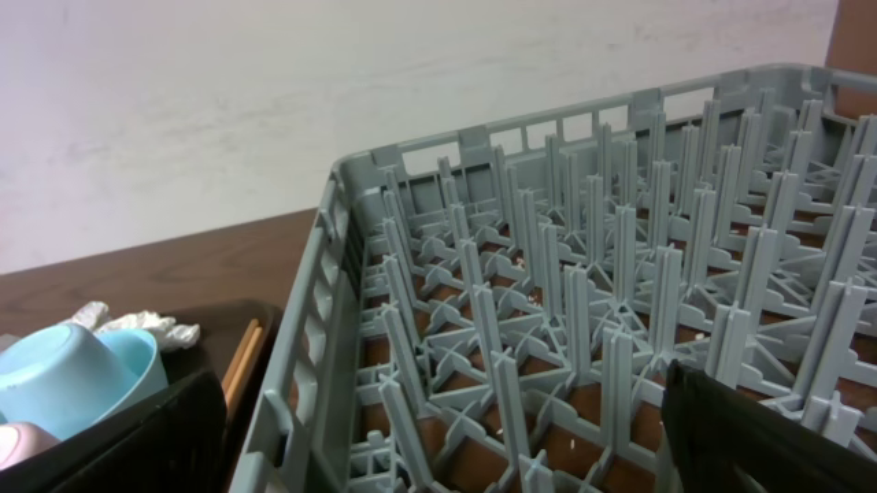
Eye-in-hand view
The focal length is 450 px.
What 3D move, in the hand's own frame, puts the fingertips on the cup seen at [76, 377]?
23.2 cm to the left, 12.5 cm down, 14.9 cm forward
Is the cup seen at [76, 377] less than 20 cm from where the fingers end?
no
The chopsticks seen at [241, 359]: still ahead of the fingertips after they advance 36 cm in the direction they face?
no
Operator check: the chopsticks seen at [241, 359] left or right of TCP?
left
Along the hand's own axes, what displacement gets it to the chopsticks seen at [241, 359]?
15.9 cm to the left, 16.5 cm down, 21.7 cm forward
